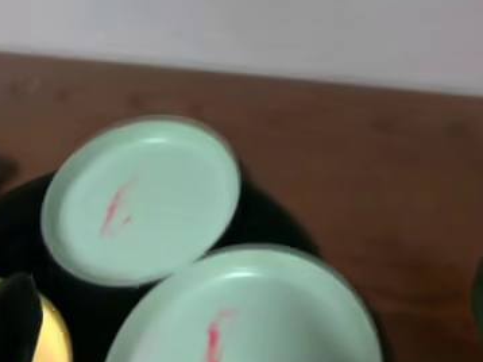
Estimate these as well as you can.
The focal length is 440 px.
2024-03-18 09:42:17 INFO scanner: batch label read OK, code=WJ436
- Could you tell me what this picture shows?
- Two pale, round dishes with red smears rest on something dark on a brown wooden-looking surface, with a pale strip behind and part of a yellow object at the lower left.
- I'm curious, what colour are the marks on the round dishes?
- Red or pinkish-red
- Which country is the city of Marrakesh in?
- Morocco
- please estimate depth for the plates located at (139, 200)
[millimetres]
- 421 millimeters
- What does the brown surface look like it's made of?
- Wood
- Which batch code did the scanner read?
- WJ436
